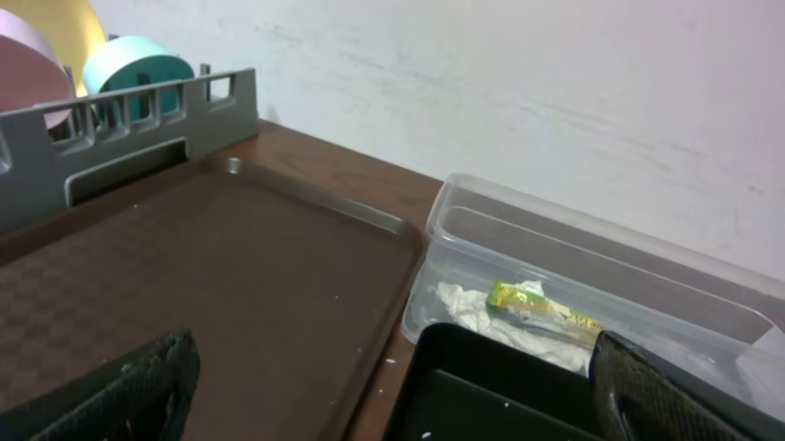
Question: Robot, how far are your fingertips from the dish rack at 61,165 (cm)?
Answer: ~38.7 centimeters

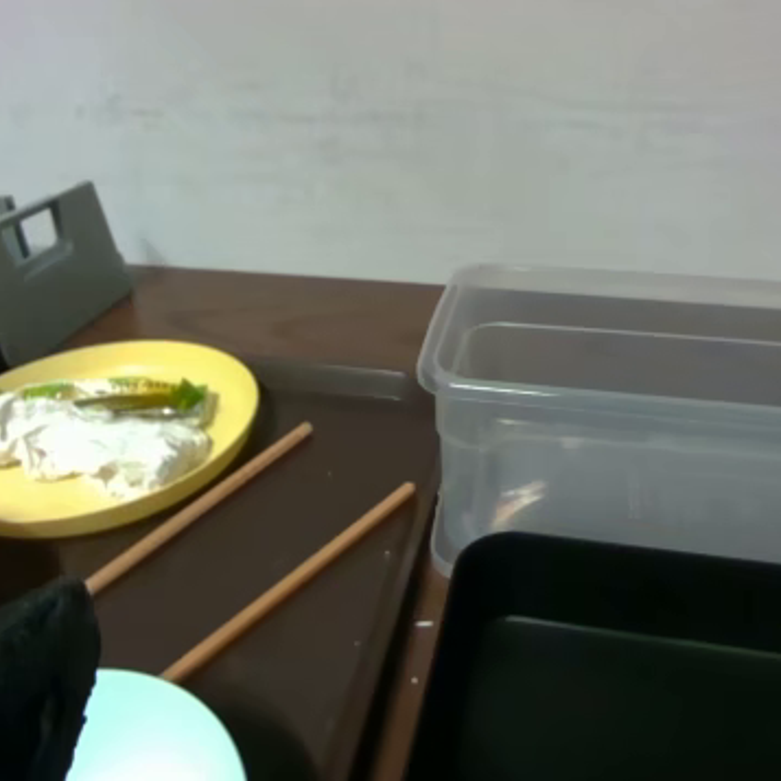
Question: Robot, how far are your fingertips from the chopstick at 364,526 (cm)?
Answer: ~26.5 centimeters

